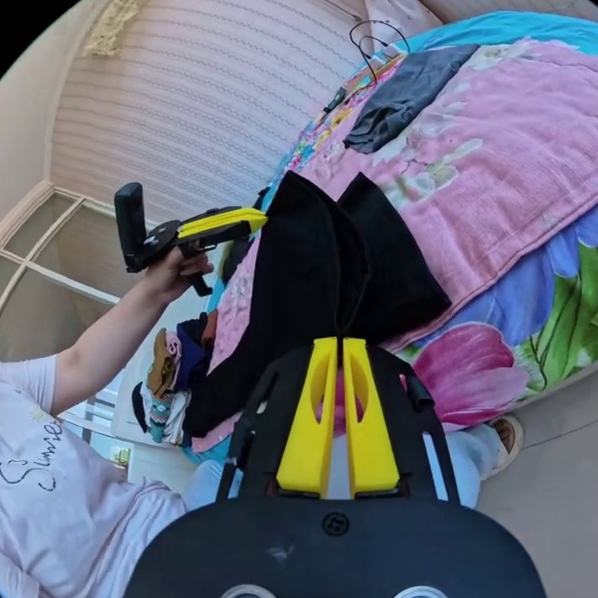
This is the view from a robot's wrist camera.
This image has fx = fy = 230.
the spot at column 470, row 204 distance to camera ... 15.6 cm
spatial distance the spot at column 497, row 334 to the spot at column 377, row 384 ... 12.2 cm
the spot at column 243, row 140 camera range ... 182.9 cm
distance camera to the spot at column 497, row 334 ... 12.8 cm
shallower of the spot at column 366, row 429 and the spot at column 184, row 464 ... the spot at column 366, row 429
